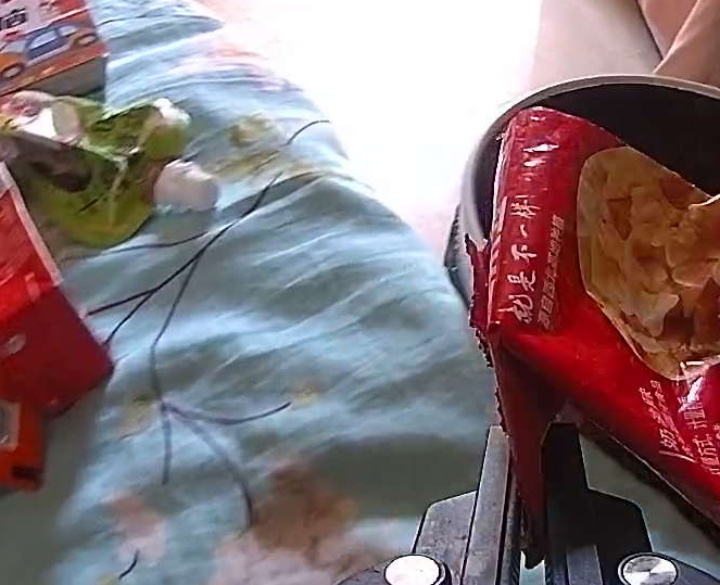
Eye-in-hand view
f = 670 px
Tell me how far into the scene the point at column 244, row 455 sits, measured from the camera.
205 millimetres
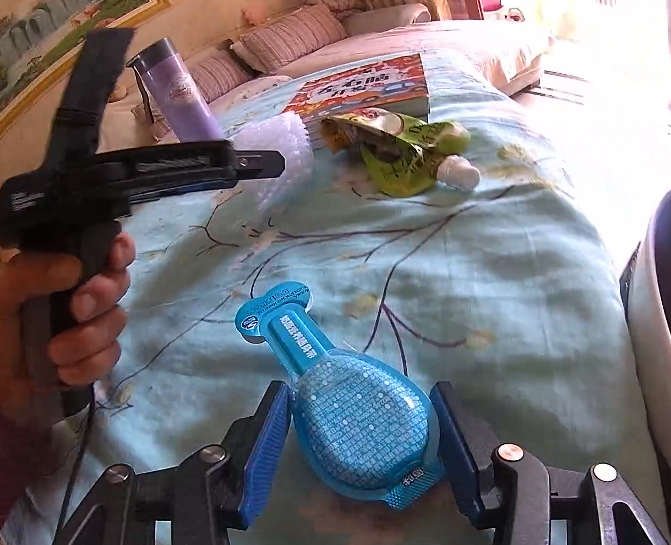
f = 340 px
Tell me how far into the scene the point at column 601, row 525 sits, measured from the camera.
36 millimetres
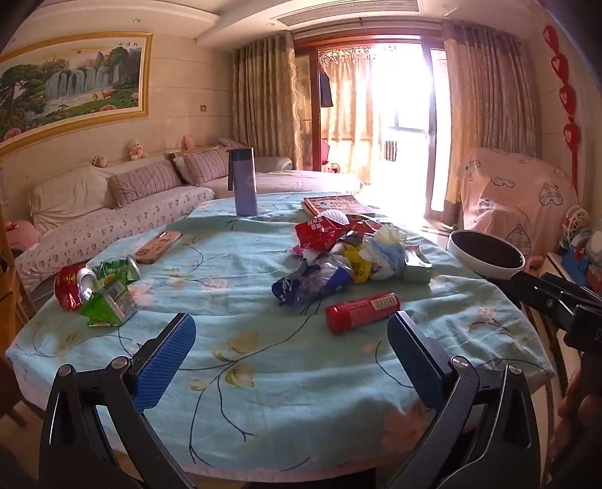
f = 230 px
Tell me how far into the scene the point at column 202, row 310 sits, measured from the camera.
292 millimetres
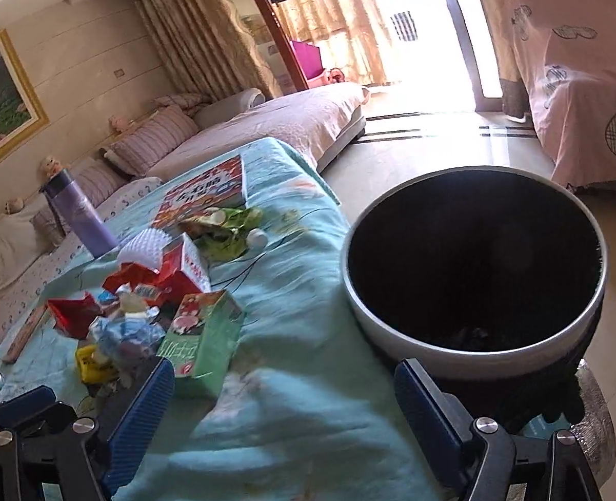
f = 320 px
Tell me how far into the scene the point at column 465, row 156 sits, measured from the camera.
1380 millimetres
